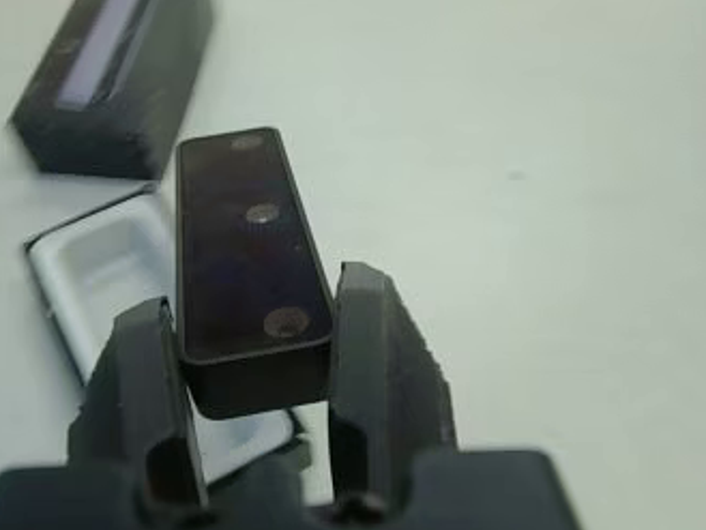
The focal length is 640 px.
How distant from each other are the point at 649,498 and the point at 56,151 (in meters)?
0.228

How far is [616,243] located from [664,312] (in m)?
0.029

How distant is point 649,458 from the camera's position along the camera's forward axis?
0.183 metres

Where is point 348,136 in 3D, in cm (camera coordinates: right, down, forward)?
(-0.2, -5.1, 26.2)

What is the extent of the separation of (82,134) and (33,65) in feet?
0.304

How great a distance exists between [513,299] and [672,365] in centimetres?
5.0

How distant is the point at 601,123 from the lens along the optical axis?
0.268 metres

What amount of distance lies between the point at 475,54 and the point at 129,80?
0.490 ft

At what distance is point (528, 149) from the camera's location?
0.259m

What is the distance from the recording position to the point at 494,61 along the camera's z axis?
29.2cm

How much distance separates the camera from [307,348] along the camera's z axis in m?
0.102

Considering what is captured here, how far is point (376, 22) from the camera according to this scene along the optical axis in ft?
1.018

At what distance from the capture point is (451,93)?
0.279 m

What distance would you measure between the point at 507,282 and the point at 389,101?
0.327 feet

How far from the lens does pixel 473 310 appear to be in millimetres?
212

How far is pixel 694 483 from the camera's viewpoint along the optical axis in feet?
0.587

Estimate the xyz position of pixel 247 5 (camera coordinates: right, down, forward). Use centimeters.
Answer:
(-5.2, -12.7, 32.0)

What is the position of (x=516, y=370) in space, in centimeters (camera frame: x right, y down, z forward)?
(5.0, 3.2, 19.9)
